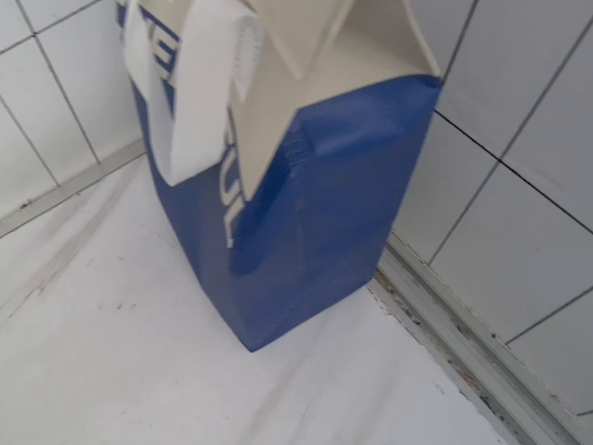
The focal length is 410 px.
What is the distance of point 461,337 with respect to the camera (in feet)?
1.231

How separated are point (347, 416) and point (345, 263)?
4.04 inches

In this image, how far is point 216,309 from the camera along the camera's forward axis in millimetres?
332

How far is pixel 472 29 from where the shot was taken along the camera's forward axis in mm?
273

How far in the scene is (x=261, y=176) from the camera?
166 millimetres

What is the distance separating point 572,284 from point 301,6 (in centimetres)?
25.4

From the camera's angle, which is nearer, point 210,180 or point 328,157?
point 328,157

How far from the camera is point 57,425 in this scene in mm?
273

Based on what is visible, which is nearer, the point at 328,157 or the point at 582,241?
the point at 328,157

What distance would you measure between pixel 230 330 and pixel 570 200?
223mm

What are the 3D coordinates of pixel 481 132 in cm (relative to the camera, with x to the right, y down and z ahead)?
(10.8, -5.0, 30.2)

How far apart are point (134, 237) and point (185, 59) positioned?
0.798 ft

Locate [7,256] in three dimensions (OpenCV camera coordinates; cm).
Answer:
(-28.9, 3.0, 34.9)

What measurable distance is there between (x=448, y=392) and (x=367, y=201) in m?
0.157

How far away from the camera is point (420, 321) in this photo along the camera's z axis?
361 millimetres

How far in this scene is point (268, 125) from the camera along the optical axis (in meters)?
0.159

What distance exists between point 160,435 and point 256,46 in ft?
0.837

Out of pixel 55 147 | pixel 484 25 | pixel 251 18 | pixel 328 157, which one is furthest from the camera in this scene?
pixel 55 147

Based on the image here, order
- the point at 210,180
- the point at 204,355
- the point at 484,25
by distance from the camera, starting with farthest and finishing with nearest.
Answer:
the point at 204,355 → the point at 484,25 → the point at 210,180

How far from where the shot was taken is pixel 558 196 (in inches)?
11.09

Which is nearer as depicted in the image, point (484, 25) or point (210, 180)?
point (210, 180)

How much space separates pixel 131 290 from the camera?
338 millimetres

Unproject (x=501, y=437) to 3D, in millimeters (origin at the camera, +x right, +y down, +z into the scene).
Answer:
(127, 131, 300)
